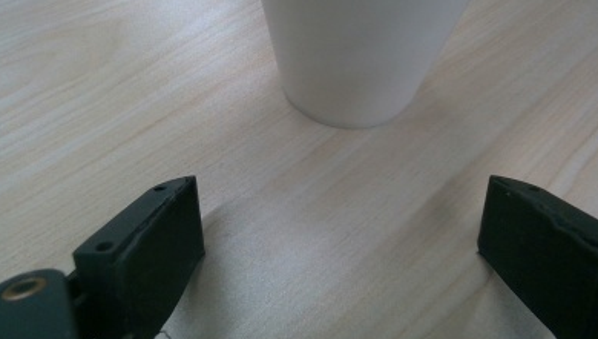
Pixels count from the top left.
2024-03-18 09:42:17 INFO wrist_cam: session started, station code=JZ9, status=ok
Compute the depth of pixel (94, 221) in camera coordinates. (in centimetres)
10.5 cm.
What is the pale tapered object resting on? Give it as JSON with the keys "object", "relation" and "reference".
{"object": "pale tapered object", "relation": "on", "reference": "wood-grain surface"}
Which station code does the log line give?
JZ9
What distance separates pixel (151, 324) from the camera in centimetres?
6.5 cm.
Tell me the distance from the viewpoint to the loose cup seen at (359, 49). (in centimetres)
8.5 cm.
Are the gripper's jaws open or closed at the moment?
Open
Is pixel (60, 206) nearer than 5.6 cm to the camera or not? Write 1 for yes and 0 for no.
0
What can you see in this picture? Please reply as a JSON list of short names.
["pale tapered cup-like object", "wood-grain surface", "two dark gripper jaws"]
